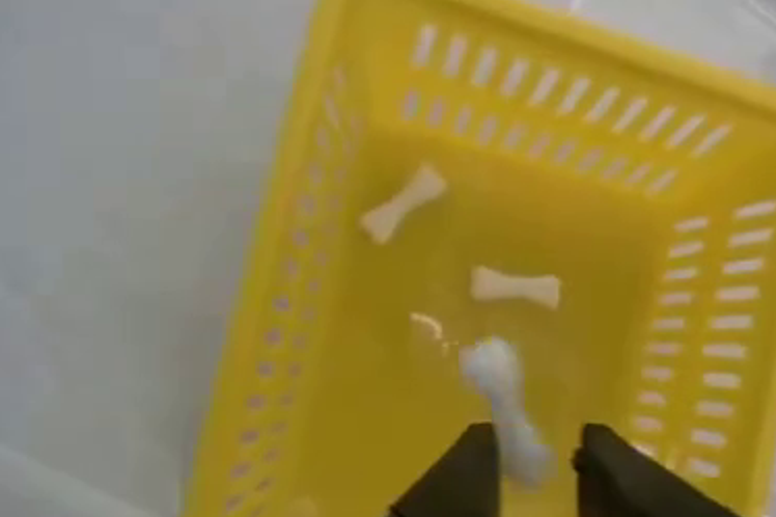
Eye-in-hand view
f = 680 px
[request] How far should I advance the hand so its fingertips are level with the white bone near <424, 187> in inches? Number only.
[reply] 3.5
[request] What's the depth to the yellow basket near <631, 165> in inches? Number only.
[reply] 7.0
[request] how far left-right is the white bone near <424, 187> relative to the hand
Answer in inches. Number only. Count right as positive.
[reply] -1.1
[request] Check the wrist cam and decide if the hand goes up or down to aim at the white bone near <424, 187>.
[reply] up
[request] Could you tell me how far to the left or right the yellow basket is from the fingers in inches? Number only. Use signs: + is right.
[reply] 1.1
